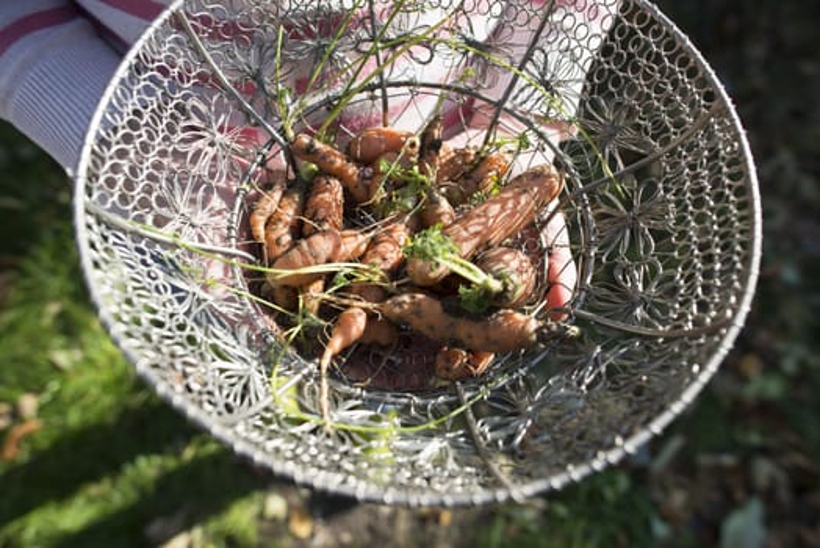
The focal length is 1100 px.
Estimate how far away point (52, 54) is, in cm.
52.4
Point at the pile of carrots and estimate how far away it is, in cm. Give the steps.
Position in the image: (406, 245)
Opposite edges: (252, 213), (537, 273)
Size in pixels = √((537 - 252)² + (273 - 213)²) = 291 px
Actual size ≈ 13.8 cm
Distance from the camera = focal length × actual size / size in pixels = 1100 × 13.8 / 291 = 52.2 cm
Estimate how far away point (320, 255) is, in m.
0.504
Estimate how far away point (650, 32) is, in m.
0.529
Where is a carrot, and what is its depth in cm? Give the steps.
Position in the image: (462, 324)
Opposite edges: (379, 307), (537, 338)
Size in pixels = √((537 - 379)² + (338 - 307)²) = 161 px
Actual size ≈ 7.3 cm
Distance from the camera = focal length × actual size / size in pixels = 1100 × 7.3 / 161 = 49.9 cm
